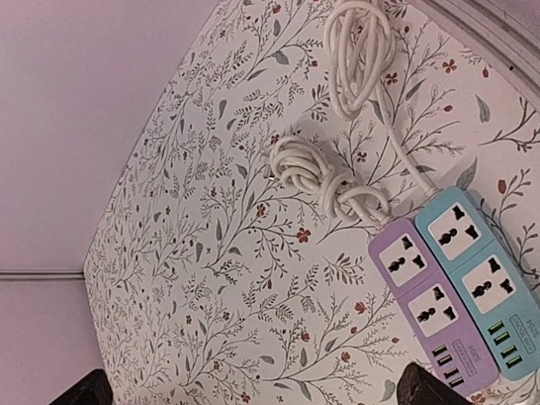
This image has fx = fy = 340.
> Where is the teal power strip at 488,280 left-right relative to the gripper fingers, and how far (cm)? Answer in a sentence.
The side-to-side move that centers the gripper on the teal power strip at 488,280 is 17.4 cm to the right.
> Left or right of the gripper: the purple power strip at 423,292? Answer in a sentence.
Relative to the end effector, the purple power strip at 423,292 falls on the right.
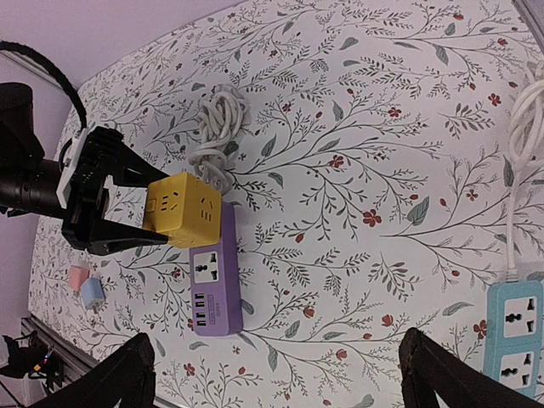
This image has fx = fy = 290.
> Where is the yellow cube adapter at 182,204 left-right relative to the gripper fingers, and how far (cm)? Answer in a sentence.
The side-to-side move that centers the gripper on the yellow cube adapter at 182,204 is 8.4 cm to the left.
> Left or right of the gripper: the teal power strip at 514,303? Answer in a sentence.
Relative to the end effector, the teal power strip at 514,303 falls on the right.
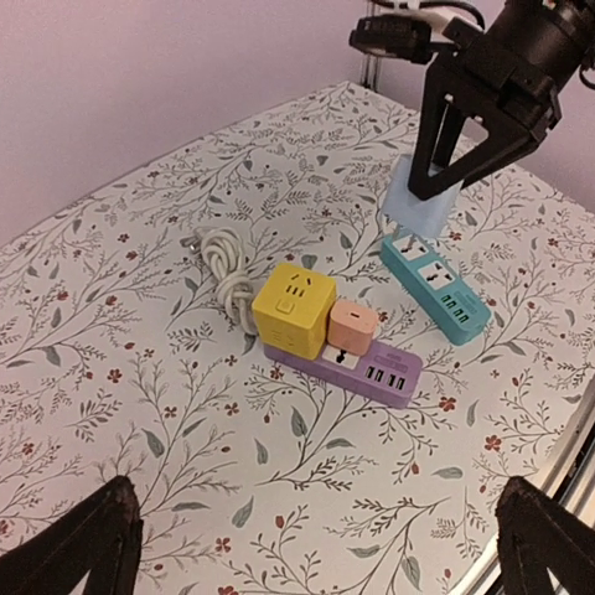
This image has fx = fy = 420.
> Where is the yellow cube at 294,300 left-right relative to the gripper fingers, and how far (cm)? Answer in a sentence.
The side-to-side move that centers the gripper on the yellow cube at 294,300 is 2.1 cm to the left.
